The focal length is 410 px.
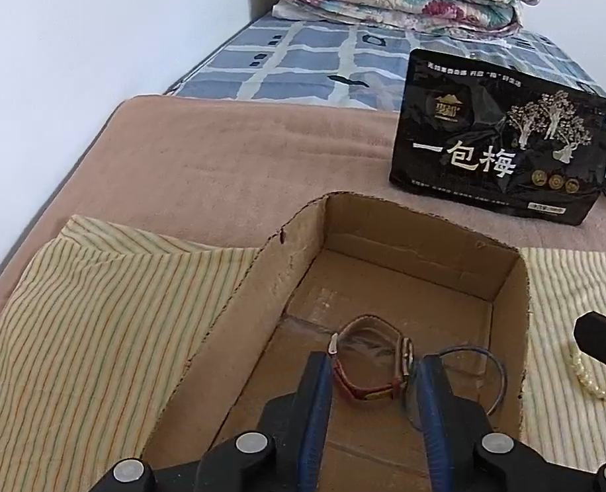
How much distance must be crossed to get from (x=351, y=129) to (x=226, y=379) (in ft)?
1.217

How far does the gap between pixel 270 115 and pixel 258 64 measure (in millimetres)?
284

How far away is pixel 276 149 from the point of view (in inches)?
18.85

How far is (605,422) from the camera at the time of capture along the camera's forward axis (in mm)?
225

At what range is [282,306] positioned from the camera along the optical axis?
300mm

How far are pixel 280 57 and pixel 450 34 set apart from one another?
0.532 metres

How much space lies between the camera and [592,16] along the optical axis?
1146mm

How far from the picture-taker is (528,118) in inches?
13.94

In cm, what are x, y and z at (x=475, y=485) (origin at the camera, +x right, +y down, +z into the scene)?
(3.1, 4.6, 6.3)

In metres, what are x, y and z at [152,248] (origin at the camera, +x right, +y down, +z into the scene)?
(-0.136, 0.002, 0.350)

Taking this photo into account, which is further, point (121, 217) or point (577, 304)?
point (121, 217)

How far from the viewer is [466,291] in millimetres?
315

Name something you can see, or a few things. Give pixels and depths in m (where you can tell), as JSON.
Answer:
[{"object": "thin blue bangle", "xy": [493, 375]}, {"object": "cardboard box", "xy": [510, 309], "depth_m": 0.260}, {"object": "brown-strap watch", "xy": [371, 368], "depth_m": 0.268}, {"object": "cream bead bracelet", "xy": [596, 378]}]

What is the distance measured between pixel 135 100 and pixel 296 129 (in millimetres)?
253

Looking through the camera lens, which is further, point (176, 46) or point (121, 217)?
point (176, 46)

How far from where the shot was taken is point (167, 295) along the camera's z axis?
315 millimetres

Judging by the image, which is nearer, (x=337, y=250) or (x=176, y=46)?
(x=337, y=250)

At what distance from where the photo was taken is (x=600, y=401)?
0.237 metres
